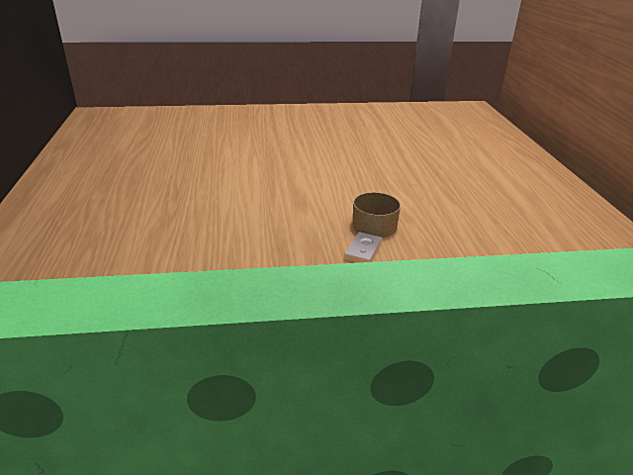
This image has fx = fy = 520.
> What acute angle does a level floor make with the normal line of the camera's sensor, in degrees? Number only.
33
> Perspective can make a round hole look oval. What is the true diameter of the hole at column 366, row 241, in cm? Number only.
2
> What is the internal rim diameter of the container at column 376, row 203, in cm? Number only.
7
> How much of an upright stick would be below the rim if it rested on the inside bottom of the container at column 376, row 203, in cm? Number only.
4
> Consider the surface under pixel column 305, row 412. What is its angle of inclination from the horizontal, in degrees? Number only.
90
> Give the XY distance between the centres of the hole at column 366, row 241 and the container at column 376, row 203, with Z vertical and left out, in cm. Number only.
7
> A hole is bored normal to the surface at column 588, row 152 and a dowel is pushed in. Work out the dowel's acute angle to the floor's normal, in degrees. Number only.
90
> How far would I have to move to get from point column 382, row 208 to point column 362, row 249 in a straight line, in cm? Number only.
12
